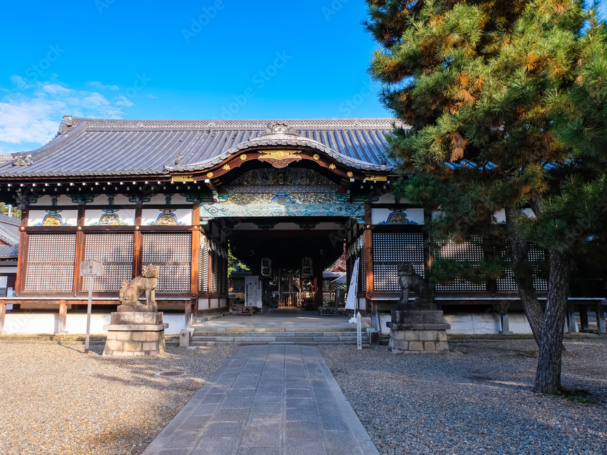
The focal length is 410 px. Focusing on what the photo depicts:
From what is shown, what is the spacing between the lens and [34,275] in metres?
11.4

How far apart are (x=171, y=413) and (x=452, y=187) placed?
5408mm

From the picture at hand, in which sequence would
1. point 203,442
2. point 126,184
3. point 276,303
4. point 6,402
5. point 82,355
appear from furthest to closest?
point 276,303
point 126,184
point 82,355
point 6,402
point 203,442

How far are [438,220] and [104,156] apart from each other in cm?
1089

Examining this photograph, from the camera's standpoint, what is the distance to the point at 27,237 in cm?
1155

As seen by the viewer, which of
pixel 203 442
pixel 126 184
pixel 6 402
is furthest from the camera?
pixel 126 184

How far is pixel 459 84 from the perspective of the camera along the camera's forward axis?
5.99 m

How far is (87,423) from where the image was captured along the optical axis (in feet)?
13.5

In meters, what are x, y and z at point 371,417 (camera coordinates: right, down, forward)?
(0.71, 2.01, 4.40)

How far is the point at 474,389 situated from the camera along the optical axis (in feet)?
18.4

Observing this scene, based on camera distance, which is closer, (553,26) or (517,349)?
(553,26)

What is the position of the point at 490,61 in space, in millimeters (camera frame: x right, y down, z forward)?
(2656, -2360, 5968)

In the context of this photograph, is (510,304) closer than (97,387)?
No

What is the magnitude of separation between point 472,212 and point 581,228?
1.98 metres

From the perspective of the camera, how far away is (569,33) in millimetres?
5389

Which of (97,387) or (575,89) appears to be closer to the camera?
(575,89)

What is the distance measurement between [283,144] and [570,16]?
6.53 metres

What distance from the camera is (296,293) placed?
24.6m

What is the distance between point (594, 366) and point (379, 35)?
7164 millimetres

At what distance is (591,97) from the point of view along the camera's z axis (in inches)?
142

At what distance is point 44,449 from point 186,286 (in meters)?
8.06

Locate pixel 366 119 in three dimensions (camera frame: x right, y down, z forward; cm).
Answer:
(248, -427, 1648)

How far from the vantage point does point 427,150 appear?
577 centimetres
